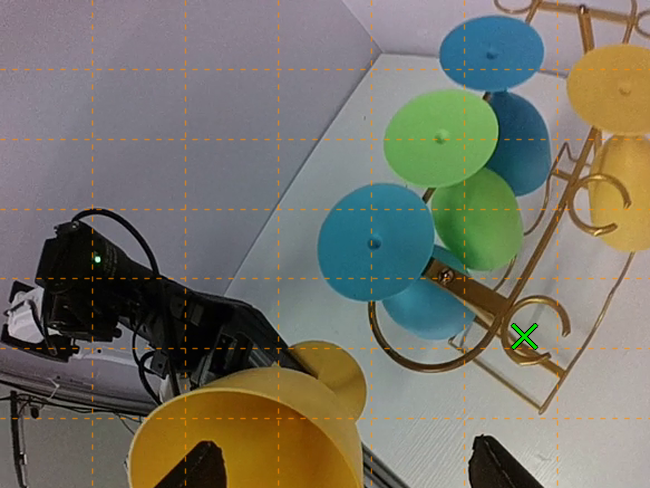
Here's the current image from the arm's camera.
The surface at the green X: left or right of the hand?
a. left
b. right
b
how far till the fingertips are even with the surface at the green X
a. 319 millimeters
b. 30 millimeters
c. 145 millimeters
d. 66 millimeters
a
